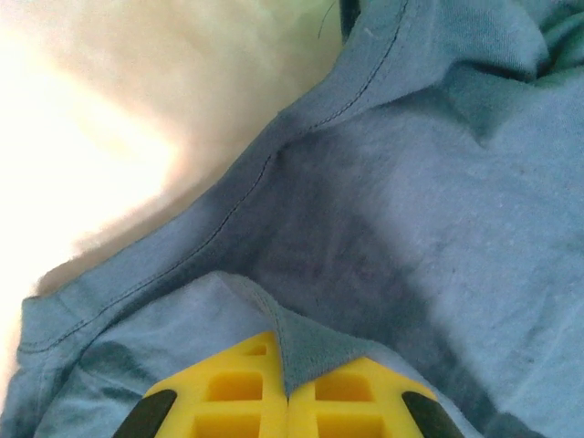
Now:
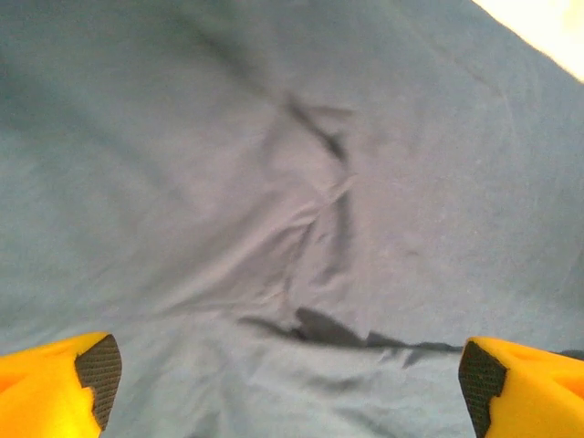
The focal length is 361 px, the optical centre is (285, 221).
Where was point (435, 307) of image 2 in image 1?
out of view
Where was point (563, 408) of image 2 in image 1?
on the gripper
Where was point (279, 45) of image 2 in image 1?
out of view
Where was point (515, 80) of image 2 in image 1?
out of view
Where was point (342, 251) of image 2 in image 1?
out of view
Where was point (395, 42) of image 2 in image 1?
out of view
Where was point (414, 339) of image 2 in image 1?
out of view
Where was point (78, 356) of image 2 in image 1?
on the gripper
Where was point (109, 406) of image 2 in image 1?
on the gripper
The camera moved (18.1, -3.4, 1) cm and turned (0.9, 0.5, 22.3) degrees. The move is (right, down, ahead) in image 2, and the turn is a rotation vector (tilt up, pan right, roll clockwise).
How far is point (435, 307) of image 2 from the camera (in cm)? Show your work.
Same point in image 1: out of view, so can't triangulate
Depth by eye ≈ 25.7 cm
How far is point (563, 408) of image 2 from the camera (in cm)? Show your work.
Same point in image 1: it moves with the camera, so can't triangulate
Depth by eye ≈ 6.1 cm
